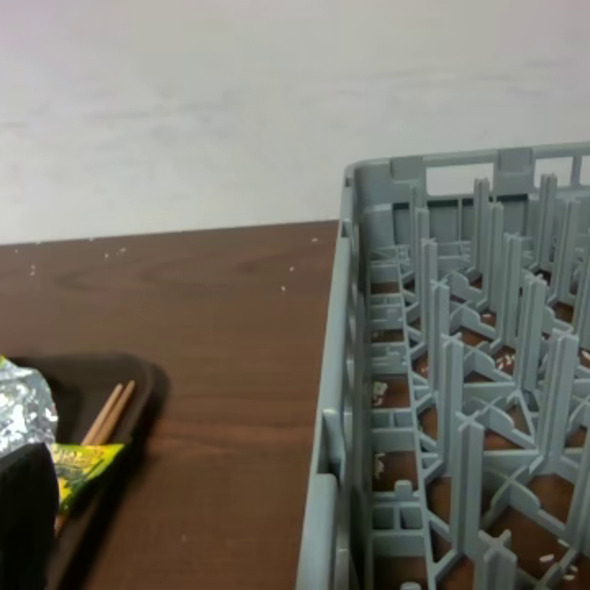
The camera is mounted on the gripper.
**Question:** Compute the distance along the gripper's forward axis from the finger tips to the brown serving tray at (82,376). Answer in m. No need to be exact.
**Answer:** Roughly 0.26 metres.

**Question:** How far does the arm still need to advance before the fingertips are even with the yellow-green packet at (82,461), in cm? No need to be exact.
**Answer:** Roughly 16 centimetres.

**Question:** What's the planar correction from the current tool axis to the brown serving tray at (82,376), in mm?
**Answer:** Left by 191 millimetres, then down by 151 millimetres.

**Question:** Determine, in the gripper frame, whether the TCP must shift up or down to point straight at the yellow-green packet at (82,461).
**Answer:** Down.

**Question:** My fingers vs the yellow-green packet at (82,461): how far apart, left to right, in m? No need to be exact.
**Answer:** Left by 0.14 metres.

